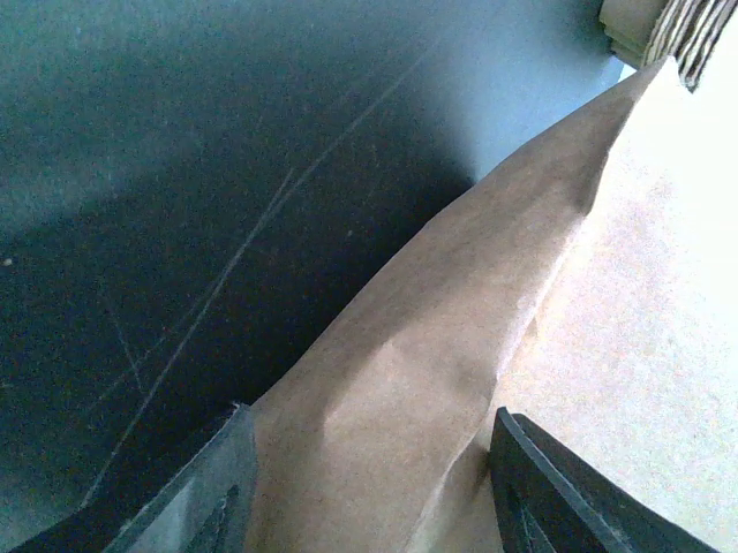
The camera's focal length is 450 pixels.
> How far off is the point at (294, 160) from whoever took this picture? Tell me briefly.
Measured from the camera, the point at (294, 160) is 11.5 cm away.
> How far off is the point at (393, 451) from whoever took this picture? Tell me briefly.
Measured from the camera, the point at (393, 451) is 9.3 cm away.
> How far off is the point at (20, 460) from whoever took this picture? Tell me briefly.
Measured from the camera, the point at (20, 460) is 8.5 cm away.
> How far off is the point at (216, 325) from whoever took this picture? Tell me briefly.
Measured from the camera, the point at (216, 325) is 11.6 cm away.
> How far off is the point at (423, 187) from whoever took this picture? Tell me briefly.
Measured from the camera, the point at (423, 187) is 19.1 cm away.
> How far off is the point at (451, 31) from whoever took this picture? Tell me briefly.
Measured from the camera, the point at (451, 31) is 15.4 cm away.
